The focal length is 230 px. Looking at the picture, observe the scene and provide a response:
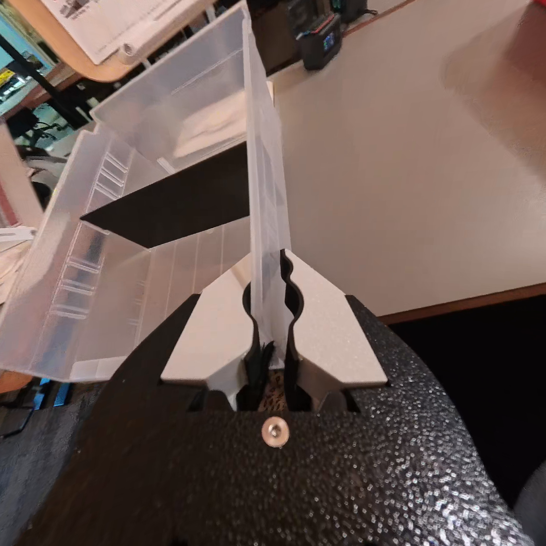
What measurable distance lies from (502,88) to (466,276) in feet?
0.845

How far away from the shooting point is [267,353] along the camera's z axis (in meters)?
0.108

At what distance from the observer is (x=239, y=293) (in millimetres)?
96

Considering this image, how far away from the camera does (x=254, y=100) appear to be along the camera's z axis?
0.486 ft

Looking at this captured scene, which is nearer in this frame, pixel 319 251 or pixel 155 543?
pixel 155 543

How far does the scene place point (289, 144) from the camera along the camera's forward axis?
0.366m

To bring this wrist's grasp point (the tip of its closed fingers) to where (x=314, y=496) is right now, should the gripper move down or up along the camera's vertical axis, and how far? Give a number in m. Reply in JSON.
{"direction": "down", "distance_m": 0.055}

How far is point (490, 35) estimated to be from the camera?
320 mm

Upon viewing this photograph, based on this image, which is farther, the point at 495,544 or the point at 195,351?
the point at 195,351

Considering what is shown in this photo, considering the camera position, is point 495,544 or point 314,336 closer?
point 495,544

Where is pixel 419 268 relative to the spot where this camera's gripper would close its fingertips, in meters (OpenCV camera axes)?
(0.133, 0.011, 0.057)

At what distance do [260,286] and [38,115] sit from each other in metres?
5.323

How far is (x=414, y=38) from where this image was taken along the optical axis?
38.2 cm

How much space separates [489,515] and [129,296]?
0.914 ft

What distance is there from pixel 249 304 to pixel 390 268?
17.2 cm

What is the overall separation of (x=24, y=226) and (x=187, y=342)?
1.573 ft

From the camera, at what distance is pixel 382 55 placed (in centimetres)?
39.1

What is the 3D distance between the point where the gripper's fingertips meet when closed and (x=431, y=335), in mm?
271

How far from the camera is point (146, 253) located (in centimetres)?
27.1

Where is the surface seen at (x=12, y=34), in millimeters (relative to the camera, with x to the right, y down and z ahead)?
(-2938, -2694, 2585)

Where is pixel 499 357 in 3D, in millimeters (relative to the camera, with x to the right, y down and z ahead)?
(265, 99, 267)

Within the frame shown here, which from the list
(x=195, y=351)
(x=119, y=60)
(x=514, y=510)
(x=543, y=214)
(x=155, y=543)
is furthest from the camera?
(x=119, y=60)

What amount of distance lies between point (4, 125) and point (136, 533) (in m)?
0.608

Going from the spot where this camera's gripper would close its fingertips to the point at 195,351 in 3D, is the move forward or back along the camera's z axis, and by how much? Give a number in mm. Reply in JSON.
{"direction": "back", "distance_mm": 81}

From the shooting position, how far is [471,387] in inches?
10.84

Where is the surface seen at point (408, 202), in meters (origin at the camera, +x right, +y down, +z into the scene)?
(0.145, -0.075, 0.244)

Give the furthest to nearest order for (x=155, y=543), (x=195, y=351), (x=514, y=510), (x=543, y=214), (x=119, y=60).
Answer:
(x=119, y=60), (x=514, y=510), (x=543, y=214), (x=195, y=351), (x=155, y=543)
